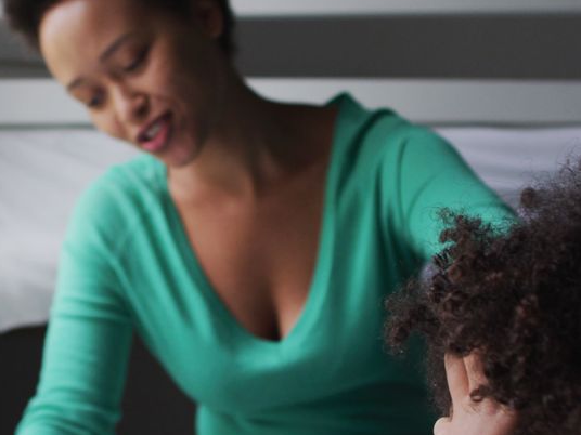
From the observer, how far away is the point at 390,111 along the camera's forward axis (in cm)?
132

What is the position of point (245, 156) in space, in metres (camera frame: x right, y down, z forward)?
(-0.05, -0.07, 1.33)

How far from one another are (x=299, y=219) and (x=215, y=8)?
0.91 ft

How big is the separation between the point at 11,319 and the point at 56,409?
2.56 ft

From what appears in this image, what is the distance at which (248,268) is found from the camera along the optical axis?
1293mm

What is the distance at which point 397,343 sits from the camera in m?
0.72

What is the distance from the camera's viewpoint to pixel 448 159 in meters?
1.16

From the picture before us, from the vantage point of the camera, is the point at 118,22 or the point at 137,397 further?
the point at 137,397

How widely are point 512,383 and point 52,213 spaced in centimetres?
146

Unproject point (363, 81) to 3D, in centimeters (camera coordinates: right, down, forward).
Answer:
(13, -25, 201)

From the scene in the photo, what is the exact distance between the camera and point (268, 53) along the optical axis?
2.74 metres

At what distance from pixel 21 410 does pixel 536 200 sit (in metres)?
1.83

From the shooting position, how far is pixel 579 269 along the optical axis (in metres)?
0.58

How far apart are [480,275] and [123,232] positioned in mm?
773

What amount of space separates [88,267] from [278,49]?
1.54 metres

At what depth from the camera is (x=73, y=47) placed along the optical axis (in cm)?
123

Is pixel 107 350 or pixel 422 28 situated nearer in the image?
pixel 107 350

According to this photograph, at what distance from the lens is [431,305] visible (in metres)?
0.66

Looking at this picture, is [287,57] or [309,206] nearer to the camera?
[309,206]

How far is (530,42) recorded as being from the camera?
2790 millimetres

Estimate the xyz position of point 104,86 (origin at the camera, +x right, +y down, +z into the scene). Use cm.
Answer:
(-21, -15, 124)
